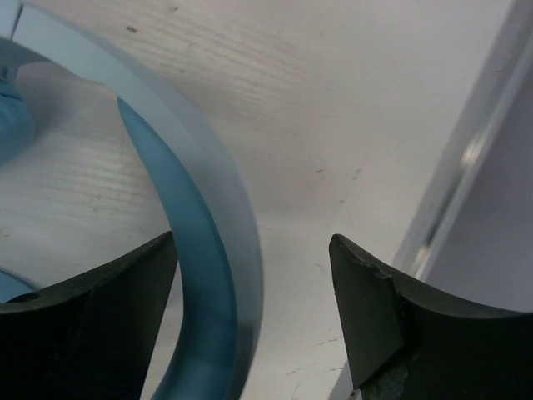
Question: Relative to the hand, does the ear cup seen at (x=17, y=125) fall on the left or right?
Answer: Left, that's it.

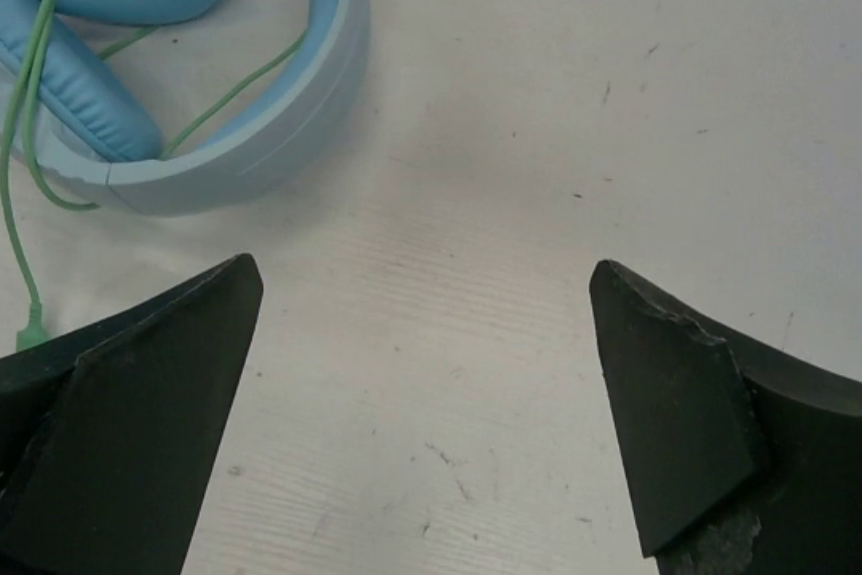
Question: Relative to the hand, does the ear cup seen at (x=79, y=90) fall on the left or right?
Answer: Left, that's it.

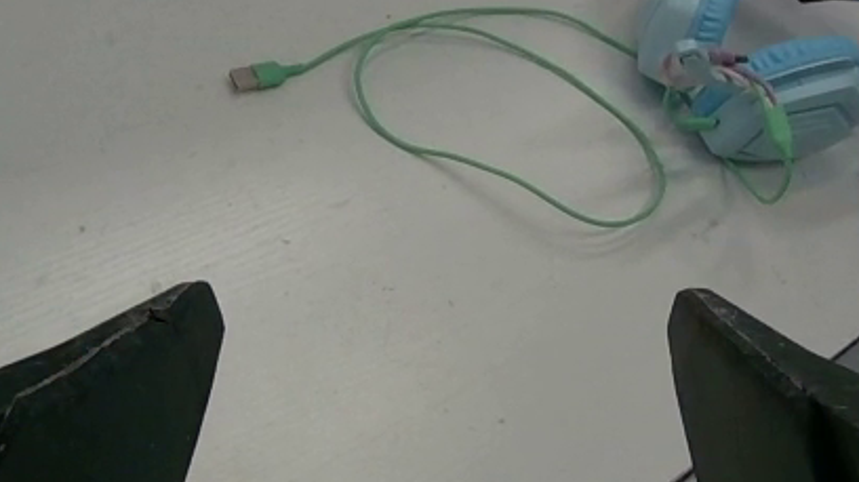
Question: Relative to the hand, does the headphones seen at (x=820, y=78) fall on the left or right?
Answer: Right, that's it.

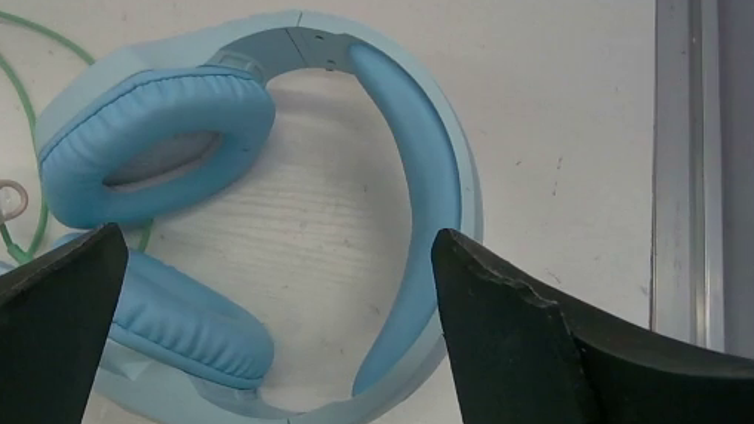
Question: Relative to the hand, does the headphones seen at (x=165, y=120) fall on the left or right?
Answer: Left, that's it.

